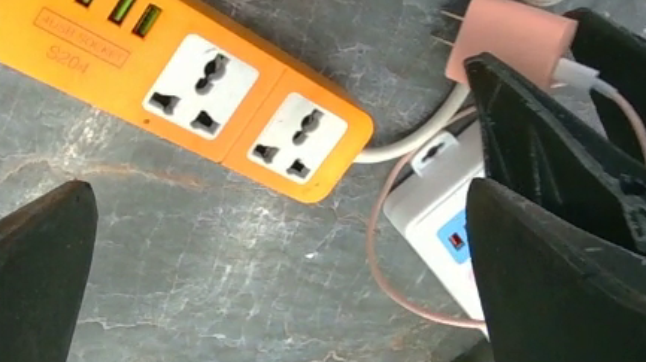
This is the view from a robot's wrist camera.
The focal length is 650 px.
How far is the orange socket strip near x=88, y=24 from where the picture was taken (centimeters)? Use a full sentence.
Judging by eye, the orange socket strip near x=88, y=24 is 21.6 centimeters from the camera.
How far apart sideways are the gripper tips and the white power strip near x=422, y=207, and in what direction (centimeters)? Use a full sentence.
The lateral offset of the white power strip near x=422, y=207 from the gripper fingertips is 7.0 centimeters to the right.
In the direction the gripper is pointing, how far off is the white power strip near x=422, y=207 (centimeters)? Use a full sentence.
Depth-wise, along the approach, the white power strip near x=422, y=207 lies in front of the fingers by 8.6 centimeters.
